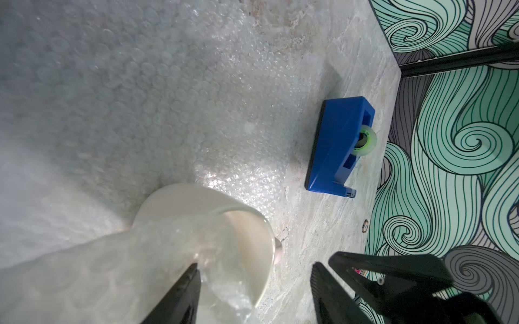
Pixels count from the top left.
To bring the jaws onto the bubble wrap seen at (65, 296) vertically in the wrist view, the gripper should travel 5.5 centimeters down.
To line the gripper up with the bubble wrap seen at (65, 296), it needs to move 14.2 centimeters to the left.
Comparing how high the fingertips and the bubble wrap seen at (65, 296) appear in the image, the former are higher.
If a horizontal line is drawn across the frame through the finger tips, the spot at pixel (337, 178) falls above it.
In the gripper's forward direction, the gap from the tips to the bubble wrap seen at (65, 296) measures 1.7 centimeters.
